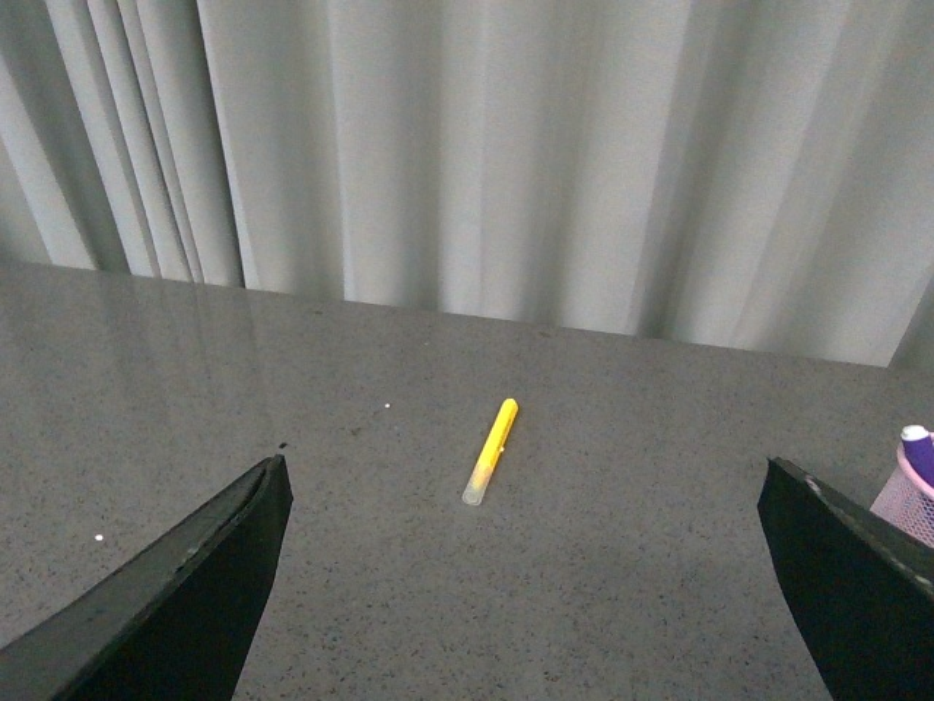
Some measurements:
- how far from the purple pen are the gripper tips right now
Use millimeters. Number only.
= 395
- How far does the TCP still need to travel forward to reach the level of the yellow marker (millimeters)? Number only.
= 320
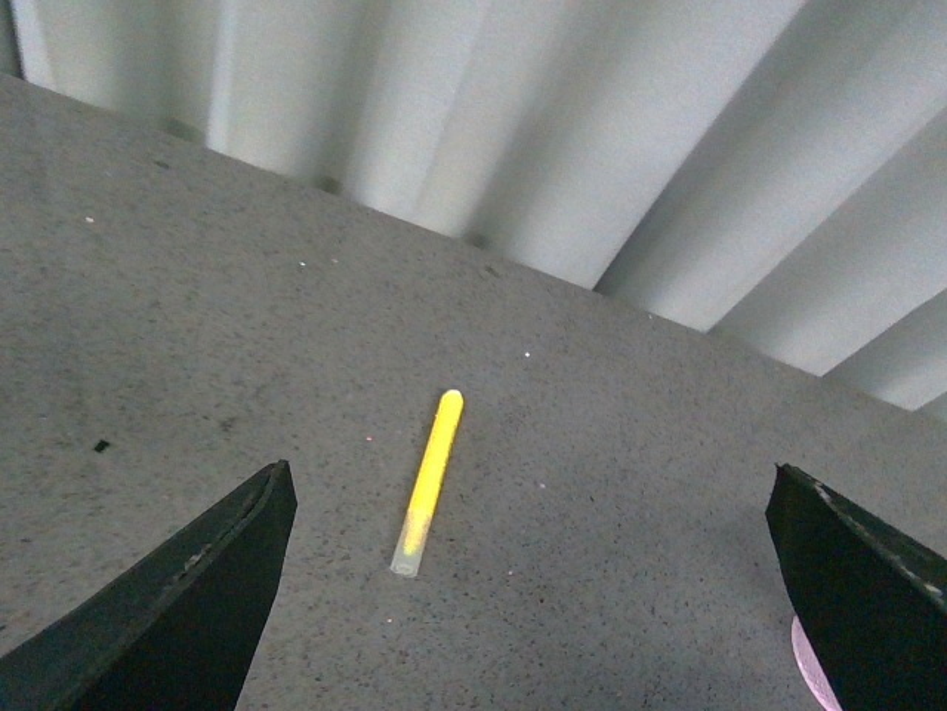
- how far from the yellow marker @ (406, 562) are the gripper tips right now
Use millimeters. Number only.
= 250
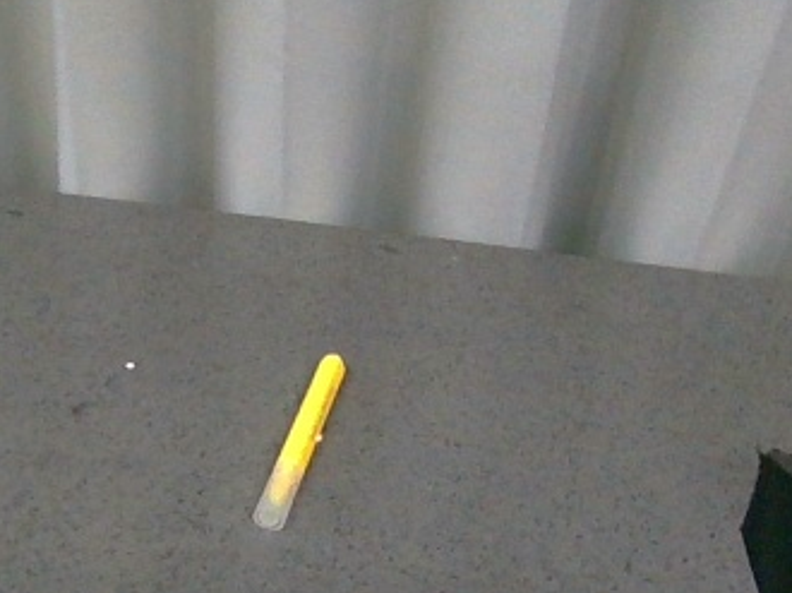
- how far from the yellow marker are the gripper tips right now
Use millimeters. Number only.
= 398
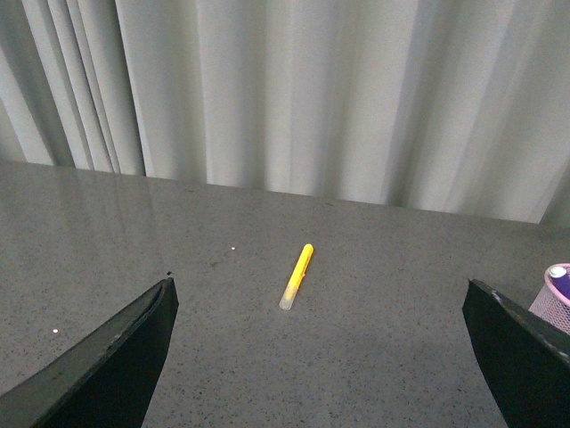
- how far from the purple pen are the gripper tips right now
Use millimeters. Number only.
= 399
